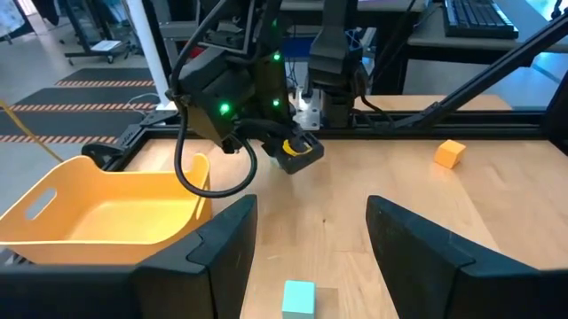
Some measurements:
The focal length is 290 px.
Q: Along the approach axis, how far is the orange cube at (450, 150) ahead of the jaws?
1: 31.5 cm 2: 17.7 cm
A: 1
Q: How far is the light blue cube at (298, 302) from the end of the gripper fingers?
1: 30.4 cm 2: 19.0 cm
A: 2
Q: L/R offset to the orange cube at (450, 150) from the tips?
1: left: 23.6 cm 2: right: 23.6 cm
A: 2
